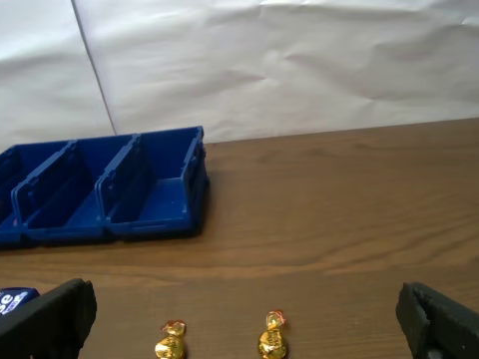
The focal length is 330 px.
Determine how far the end effector tips are from the blue rectangular mint pack at x=13, y=297. Answer in centimetres. Answer: approx. 31.3cm
